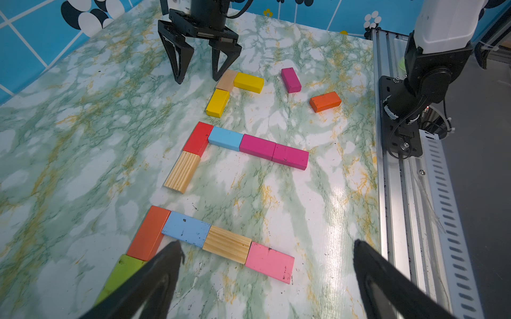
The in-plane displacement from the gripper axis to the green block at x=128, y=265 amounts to 16.8cm to the left and 13.2cm down.
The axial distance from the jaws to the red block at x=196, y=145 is 21.5cm.
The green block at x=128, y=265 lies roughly 22.7cm from the fingertips.
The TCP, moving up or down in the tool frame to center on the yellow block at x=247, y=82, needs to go 3.4cm up.
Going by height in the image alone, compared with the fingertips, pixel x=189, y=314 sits lower.
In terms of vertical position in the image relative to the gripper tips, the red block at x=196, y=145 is further up.
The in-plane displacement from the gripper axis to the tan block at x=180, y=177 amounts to 13.0cm to the left and 7.5cm down.
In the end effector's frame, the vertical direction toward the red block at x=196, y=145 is down.
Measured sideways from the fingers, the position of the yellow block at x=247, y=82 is 3.5cm to the left.
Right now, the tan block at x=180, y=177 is 22.6cm from the gripper tips.
